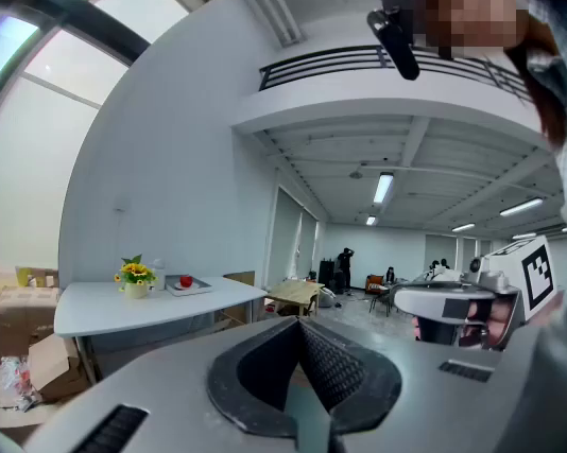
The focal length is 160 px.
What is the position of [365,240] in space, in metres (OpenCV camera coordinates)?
(2.729, 0.430, 4.917)

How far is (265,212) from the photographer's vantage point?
2404 mm

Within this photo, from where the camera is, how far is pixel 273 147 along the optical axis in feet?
7.284

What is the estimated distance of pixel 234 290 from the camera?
105.0cm

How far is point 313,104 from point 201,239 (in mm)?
1584

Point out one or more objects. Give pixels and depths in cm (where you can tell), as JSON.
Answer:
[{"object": "white table", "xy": [112, 303]}, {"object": "red apple", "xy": [186, 282], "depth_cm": 85.1}]

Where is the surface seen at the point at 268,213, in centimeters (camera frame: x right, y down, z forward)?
(-23.8, -19.9, 247.6)

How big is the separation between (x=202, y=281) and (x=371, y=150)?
97.40 inches

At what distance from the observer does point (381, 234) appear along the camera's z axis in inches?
186.85

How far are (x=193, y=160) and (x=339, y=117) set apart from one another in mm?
1562

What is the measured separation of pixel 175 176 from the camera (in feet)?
3.786

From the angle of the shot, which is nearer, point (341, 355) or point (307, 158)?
point (341, 355)

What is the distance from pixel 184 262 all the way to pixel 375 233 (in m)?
5.294

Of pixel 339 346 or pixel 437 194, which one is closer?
pixel 339 346

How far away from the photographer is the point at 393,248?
453.7 cm

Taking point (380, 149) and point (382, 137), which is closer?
point (382, 137)

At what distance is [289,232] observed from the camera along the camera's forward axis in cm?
361.8

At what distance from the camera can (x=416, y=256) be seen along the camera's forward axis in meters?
4.204
